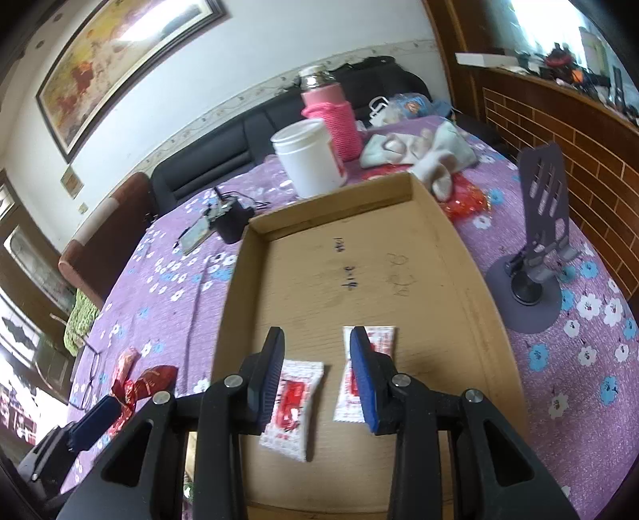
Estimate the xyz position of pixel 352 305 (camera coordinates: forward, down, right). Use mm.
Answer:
(208, 31, 30)

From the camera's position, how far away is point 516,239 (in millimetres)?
185

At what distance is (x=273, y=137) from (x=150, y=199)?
5.414ft

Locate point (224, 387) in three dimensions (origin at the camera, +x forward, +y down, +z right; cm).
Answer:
(7.5, 4.1, -3.3)

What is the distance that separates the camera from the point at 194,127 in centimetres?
132.5

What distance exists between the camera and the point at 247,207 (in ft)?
1.243

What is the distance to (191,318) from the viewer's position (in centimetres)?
28.0

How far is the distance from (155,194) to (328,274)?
1.700m

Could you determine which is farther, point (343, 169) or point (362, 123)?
point (362, 123)

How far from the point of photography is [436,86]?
1.120 m

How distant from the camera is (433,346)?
0.524 feet

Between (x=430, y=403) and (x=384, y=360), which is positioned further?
(x=384, y=360)

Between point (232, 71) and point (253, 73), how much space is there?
0.137 m

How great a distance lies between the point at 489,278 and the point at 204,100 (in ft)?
5.790

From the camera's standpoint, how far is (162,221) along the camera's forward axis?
2.054 feet

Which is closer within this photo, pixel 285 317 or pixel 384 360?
pixel 384 360

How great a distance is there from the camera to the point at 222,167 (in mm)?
1304

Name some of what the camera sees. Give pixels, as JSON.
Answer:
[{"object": "phone stand", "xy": [535, 256]}]
